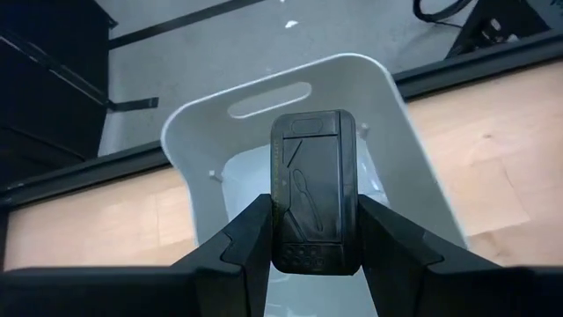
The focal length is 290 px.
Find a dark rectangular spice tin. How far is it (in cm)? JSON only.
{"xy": [314, 188], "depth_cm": 9.7}
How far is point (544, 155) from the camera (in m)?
0.21
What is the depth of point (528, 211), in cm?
19.8
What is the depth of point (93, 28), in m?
1.36
